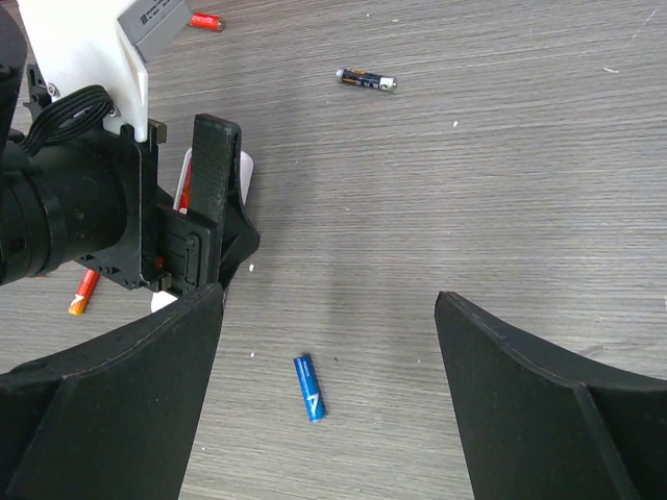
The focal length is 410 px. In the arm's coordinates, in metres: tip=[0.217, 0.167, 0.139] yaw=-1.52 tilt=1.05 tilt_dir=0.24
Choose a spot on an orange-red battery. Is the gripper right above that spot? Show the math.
Orange-red battery: at (204, 21)
Where the gripper would land: (390, 304)
Gap right in the image ≈ -0.144 m
Gap up in the image ≈ 0.224 m
Image right, in the arm's axes = (cos(yaw), sin(yaw)) = (cos(-1.52), sin(-1.52)) = (0.051, -0.999)
Image up, in the arm's axes = (-sin(yaw), cos(yaw)) = (0.999, 0.051)
Move = gap right · image right + gap up · image up = -0.144 · (0.051, -0.999) + 0.224 · (0.999, 0.051) = (0.216, 0.155) m
Target = tip + move = (0.217, 0.167) + (0.216, 0.155) = (0.433, 0.322) m
Length of the move = √(0.216² + 0.155²) = 0.266 m
Lined up (within 0.02 m)? 0.266 ≥ 0.02, so no
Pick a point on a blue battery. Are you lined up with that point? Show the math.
Blue battery: at (314, 401)
Where the gripper would land: (390, 304)
Gap right in the image ≈ -0.049 m
Gap up in the image ≈ -0.063 m
Image right, in the arm's axes = (cos(yaw), sin(yaw)) = (cos(-1.52), sin(-1.52)) = (0.051, -0.999)
Image up, in the arm's axes = (-sin(yaw), cos(yaw)) = (0.999, 0.051)
Move = gap right · image right + gap up · image up = -0.049 · (0.051, -0.999) + (-0.063) · (0.999, 0.051) = (-0.065, 0.046) m
Target = tip + move = (0.217, 0.167) + (-0.065, 0.046) = (0.152, 0.213) m
Length of the move = √((-0.065)² + 0.046²) = 0.080 m
Lined up (within 0.02 m)? 0.080 ≥ 0.02, so no
